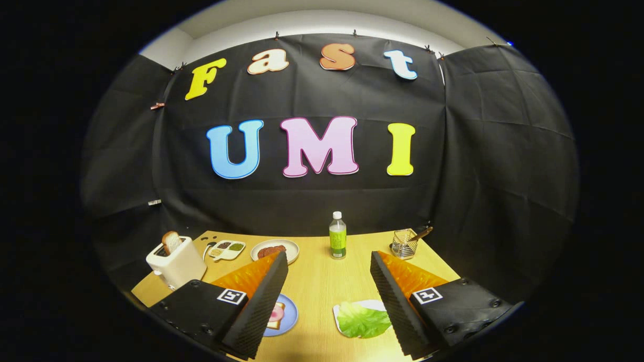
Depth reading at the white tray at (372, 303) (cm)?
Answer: The depth is 33.9 centimetres.
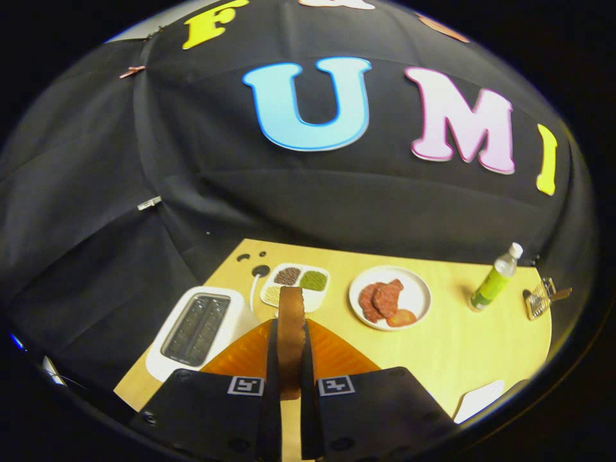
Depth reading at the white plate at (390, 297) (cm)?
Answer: The depth is 42.9 centimetres.
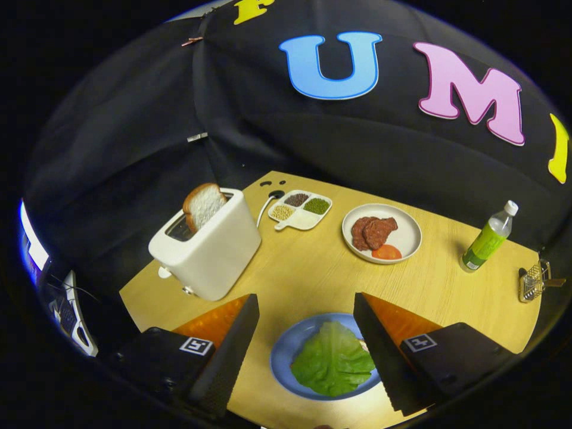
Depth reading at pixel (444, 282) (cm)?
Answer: The depth is 29.4 centimetres.
